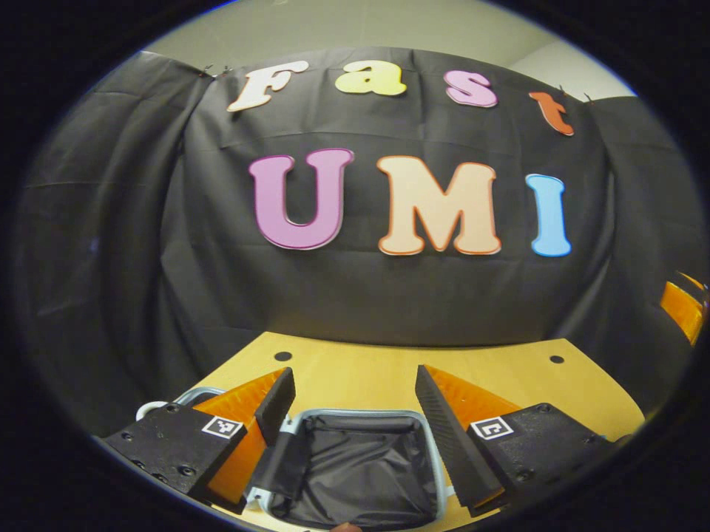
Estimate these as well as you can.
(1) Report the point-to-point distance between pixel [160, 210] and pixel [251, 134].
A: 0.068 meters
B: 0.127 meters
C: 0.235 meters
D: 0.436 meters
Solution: D
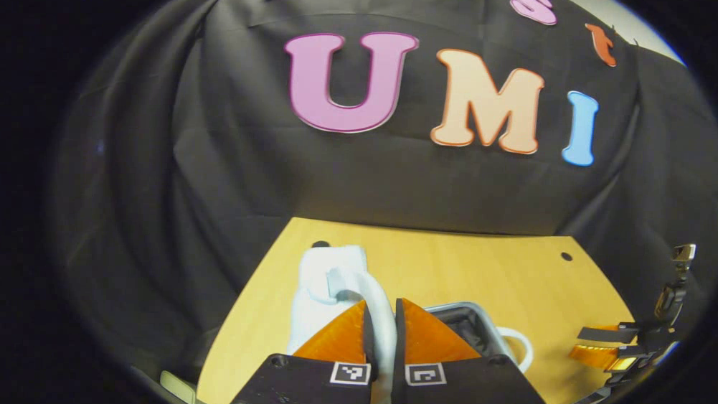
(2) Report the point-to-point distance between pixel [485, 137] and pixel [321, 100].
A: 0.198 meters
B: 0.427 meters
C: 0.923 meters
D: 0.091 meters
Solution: B
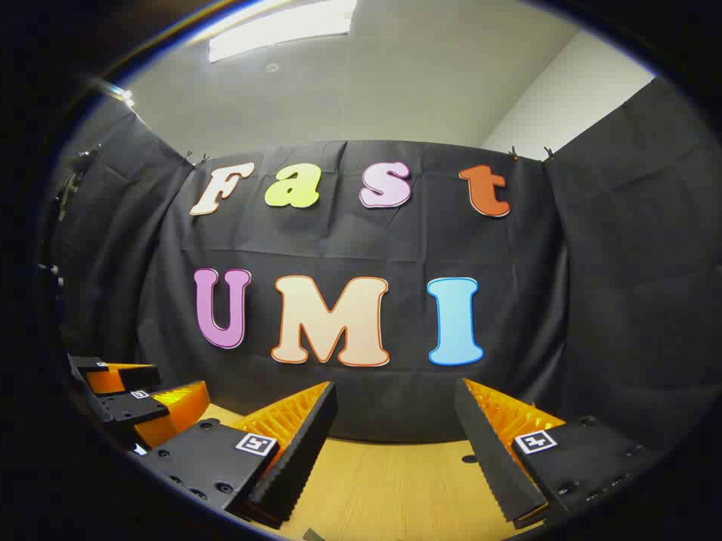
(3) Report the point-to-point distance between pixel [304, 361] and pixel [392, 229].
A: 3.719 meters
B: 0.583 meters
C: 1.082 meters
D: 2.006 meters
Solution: B
